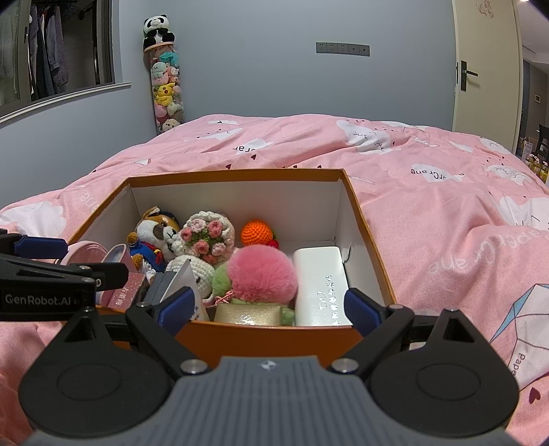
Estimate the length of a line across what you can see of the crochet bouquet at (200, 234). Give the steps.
True size ≈ 6.5 cm
Endpoints: (181, 228), (233, 246)
Apparent size = √((233 - 181)² + (246 - 228)²) = 55 px
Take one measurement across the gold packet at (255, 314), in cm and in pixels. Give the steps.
True size ≈ 5.9 cm
Endpoints: (215, 313), (281, 316)
Apparent size = √((281 - 215)² + (316 - 313)²) = 66 px
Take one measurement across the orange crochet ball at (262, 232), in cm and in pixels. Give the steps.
True size ≈ 4.4 cm
Endpoints: (240, 231), (274, 234)
Apparent size = √((274 - 240)² + (234 - 231)²) = 34 px
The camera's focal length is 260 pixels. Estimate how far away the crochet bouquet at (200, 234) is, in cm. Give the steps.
Depth = focal length × true size / apparent size = 260 × 6.5 / 55 = 30.7 cm
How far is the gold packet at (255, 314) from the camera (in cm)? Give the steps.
Depth = focal length × true size / apparent size = 260 × 5.9 / 66 = 23.2 cm
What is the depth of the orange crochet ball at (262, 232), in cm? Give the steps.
Depth = focal length × true size / apparent size = 260 × 4.4 / 34 = 33.6 cm
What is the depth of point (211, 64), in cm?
184.7
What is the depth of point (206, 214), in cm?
29.2
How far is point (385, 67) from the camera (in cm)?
158.8
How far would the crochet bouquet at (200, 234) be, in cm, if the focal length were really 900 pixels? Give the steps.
Depth = focal length × true size / apparent size = 900 × 6.5 / 55 = 106.4 cm
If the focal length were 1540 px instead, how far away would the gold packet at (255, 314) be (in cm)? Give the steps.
Depth = focal length × true size / apparent size = 1540 × 5.9 / 66 = 137.7 cm
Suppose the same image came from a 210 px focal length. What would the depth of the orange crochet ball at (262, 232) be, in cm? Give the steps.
Depth = focal length × true size / apparent size = 210 × 4.4 / 34 = 27.2 cm
